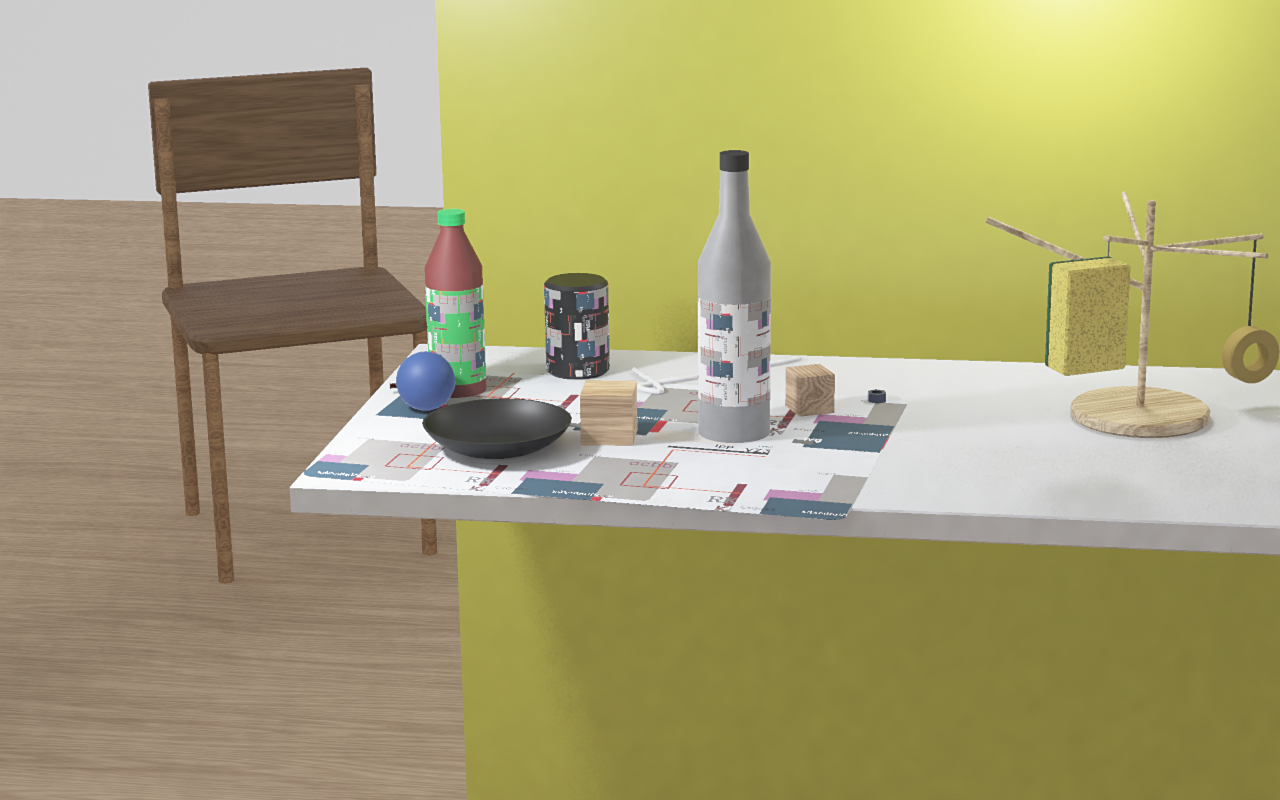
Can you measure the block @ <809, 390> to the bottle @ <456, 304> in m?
0.40 m
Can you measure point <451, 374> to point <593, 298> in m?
0.20 m
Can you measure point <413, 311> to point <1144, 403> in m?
1.93 m
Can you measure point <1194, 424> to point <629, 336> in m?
0.81 m
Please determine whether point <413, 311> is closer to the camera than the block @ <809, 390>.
No
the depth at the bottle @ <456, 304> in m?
2.50 m
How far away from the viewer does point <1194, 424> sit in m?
2.37 m
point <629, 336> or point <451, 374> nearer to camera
Point <451, 374>
